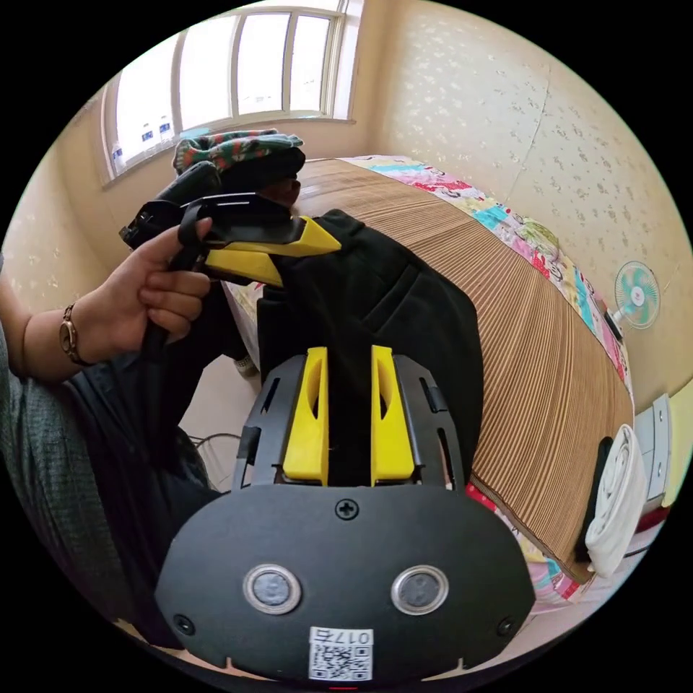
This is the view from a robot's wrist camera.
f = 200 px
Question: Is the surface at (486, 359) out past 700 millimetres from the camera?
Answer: No.

